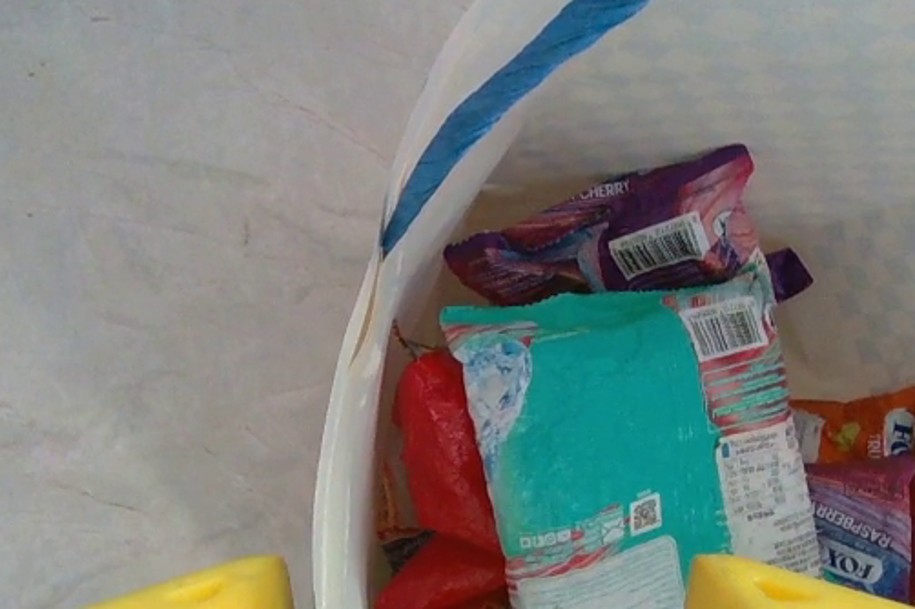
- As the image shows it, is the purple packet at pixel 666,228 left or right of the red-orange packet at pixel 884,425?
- Left
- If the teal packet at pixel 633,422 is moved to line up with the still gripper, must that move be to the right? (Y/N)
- N
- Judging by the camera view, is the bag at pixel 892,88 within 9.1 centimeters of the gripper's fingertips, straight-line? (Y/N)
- N
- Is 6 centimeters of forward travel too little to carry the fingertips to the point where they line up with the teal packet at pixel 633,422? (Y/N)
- Y
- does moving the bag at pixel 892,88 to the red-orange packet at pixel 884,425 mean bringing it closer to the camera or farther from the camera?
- Farther
